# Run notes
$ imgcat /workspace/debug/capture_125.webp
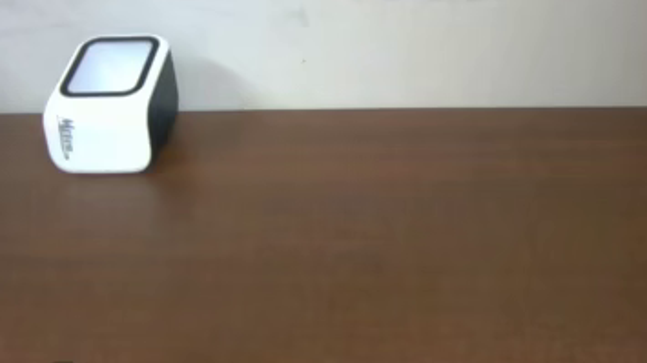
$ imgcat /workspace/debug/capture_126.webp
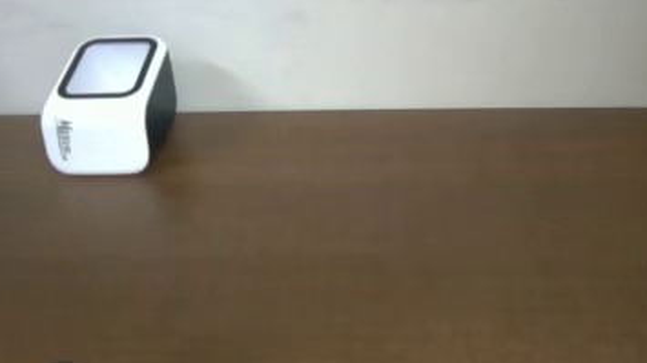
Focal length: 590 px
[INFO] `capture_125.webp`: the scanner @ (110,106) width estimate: 116 mm
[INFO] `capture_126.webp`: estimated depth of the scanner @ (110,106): 496 mm
